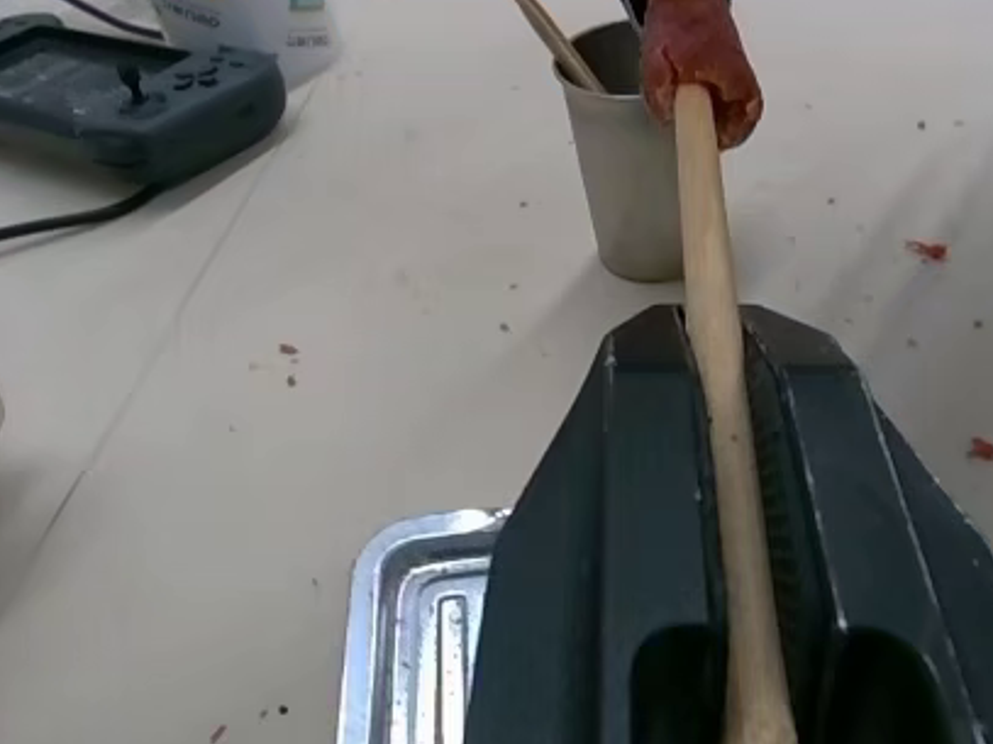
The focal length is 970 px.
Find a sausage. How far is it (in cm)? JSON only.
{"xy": [691, 45], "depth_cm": 12.9}
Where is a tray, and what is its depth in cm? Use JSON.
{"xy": [420, 579], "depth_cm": 25.9}
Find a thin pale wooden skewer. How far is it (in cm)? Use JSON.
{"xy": [537, 18], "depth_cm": 33.0}
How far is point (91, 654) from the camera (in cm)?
25.8
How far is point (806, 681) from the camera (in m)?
0.062
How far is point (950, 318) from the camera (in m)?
0.331
